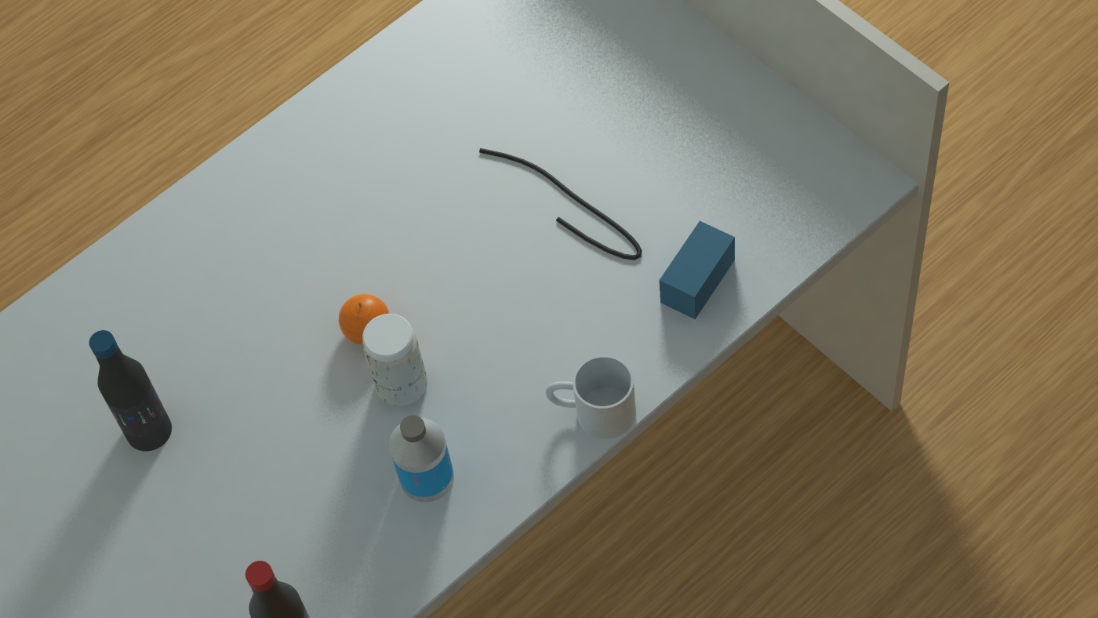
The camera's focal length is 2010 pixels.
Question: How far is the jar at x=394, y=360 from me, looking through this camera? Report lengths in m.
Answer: 2.49 m

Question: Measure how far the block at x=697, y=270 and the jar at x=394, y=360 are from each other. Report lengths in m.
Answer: 0.41 m

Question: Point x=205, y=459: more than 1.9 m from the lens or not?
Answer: yep

